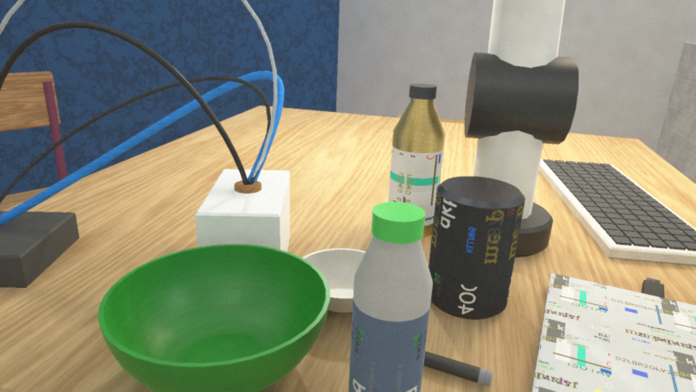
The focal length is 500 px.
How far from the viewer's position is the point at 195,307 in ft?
1.323

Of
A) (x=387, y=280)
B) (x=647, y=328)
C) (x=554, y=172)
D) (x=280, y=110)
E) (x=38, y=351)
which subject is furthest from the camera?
(x=554, y=172)

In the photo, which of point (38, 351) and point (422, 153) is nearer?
point (38, 351)

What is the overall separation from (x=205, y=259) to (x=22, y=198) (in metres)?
1.535

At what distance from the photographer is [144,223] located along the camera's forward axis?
59.4cm

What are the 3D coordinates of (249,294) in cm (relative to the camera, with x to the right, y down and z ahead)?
(-8.2, 8.2, 41.6)

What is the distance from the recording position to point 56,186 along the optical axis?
50.9cm

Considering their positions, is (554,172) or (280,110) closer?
(280,110)

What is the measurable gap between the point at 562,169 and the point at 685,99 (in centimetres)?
166.0

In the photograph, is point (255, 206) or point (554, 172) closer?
point (255, 206)

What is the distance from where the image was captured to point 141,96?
485 mm

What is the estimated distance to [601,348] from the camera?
1.234ft

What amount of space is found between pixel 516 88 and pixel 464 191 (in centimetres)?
15.3

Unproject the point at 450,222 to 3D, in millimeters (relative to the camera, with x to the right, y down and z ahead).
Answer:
(85, 22, 412)

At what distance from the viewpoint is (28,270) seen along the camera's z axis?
45.3cm

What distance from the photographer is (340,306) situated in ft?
1.347

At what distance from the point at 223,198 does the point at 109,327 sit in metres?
0.160

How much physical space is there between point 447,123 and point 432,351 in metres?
0.891

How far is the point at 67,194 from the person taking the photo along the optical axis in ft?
2.212

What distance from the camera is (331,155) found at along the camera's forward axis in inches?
35.65

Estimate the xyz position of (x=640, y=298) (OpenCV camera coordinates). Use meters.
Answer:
(0.263, 0.092, 0.447)

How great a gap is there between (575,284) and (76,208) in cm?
58.3

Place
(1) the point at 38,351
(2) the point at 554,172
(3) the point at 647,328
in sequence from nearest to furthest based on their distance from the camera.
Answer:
(1) the point at 38,351 → (3) the point at 647,328 → (2) the point at 554,172
